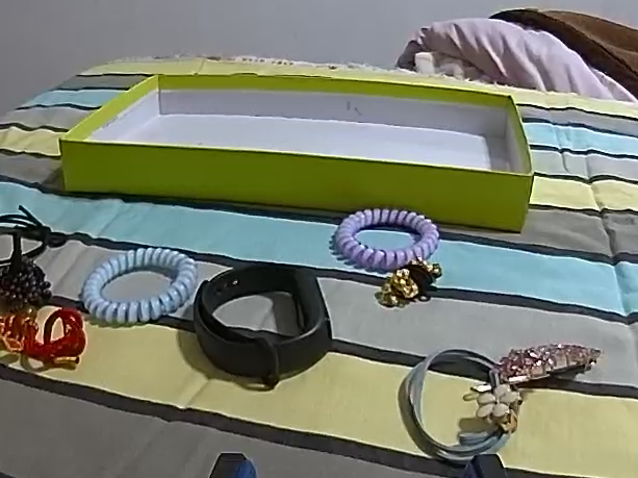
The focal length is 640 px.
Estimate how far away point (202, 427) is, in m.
0.217
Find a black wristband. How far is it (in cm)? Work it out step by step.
Pixel: (251, 353)
Opposite edges: (201, 346), (324, 302)
Apparent size = √((324 − 201)² + (346 − 302)²) = 131 px
Physical size ≈ 5.1 cm
Distance from the camera = focal length × physical size / apparent size = 640 × 5.1 / 131 = 24.9 cm
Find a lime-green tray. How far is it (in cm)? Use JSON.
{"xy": [239, 123], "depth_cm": 45.7}
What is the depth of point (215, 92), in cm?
46.7
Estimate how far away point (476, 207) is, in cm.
33.3
